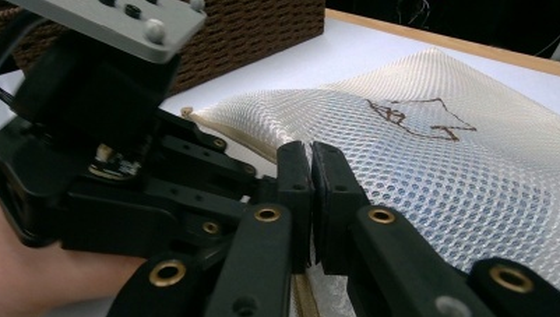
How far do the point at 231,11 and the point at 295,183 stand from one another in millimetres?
317

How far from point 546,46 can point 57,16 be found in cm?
188.9

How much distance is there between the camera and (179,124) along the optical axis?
6.42 inches

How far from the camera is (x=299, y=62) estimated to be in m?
0.40

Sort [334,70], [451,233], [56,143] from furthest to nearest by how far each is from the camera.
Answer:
[334,70], [451,233], [56,143]

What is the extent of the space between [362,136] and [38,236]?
0.552 feet

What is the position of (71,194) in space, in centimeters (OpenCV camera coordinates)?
(-5.3, 0.9, 7.7)

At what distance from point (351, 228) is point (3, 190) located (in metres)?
0.10

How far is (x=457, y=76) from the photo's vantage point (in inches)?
12.52

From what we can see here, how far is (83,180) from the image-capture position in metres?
0.08

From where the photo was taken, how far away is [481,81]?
31.2cm

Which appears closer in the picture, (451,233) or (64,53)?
(64,53)

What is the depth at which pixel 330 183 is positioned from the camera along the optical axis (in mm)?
100

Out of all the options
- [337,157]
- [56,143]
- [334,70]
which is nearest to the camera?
[56,143]

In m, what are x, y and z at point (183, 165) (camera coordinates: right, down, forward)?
(-0.047, 0.003, 0.149)

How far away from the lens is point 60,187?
7.8 cm

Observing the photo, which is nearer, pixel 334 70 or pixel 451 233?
pixel 451 233

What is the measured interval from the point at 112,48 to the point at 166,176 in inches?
3.15

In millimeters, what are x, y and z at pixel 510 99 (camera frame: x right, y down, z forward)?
(222, -57, 289)

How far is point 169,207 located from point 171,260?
0.02 m

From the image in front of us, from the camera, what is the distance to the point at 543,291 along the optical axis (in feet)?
0.21

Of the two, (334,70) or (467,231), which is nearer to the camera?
(467,231)

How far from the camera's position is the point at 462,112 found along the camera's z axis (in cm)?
27.3
